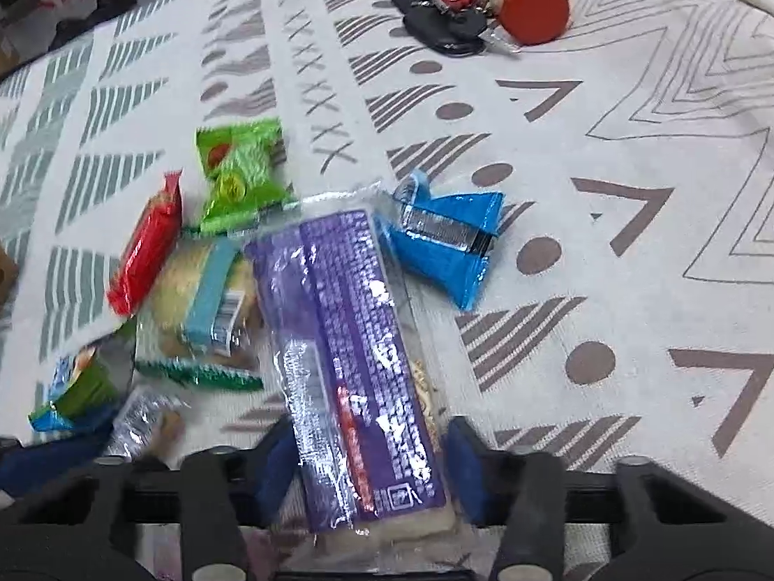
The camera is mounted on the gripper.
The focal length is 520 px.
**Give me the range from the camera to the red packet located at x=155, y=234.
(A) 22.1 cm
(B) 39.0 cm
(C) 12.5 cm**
(A) 22.1 cm

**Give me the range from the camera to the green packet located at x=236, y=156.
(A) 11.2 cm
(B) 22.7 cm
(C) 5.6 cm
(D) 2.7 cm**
(B) 22.7 cm

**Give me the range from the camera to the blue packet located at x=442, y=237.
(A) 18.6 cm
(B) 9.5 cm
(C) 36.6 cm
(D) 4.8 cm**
(A) 18.6 cm

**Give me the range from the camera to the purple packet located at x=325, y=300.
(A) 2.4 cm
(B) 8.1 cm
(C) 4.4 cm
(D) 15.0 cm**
(D) 15.0 cm

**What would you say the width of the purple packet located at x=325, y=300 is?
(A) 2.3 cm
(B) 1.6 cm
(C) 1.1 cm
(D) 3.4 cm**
(D) 3.4 cm

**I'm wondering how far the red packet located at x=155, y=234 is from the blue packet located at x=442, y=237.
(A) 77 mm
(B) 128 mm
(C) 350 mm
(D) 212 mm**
(B) 128 mm

